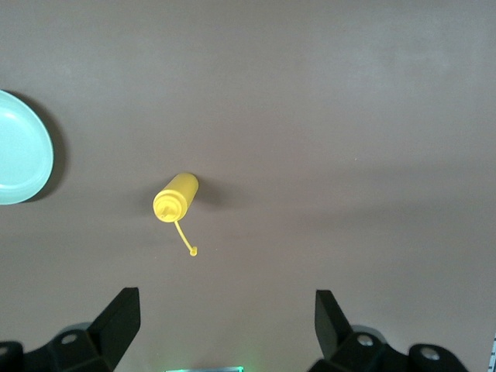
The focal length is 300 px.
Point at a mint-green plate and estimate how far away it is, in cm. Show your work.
Position in the image: (26, 149)
Edges: (26, 105), (26, 199)
Apparent span = 199 - 105 = 94 px
Real span ≈ 16.2 cm
Depth = focal length * real span / apparent span = 300 * 16.2 / 94 = 51.7 cm
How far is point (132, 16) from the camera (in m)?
0.481
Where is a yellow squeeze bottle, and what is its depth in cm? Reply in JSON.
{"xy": [173, 201], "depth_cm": 41.2}
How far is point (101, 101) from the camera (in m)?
0.512
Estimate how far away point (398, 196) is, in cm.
57.6
